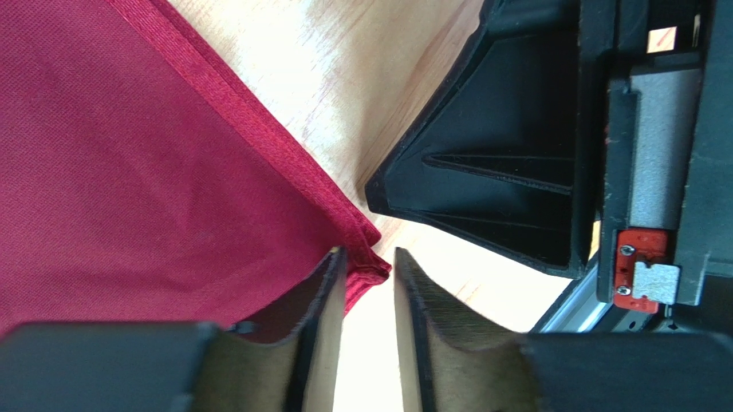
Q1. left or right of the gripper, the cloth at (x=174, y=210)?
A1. Left

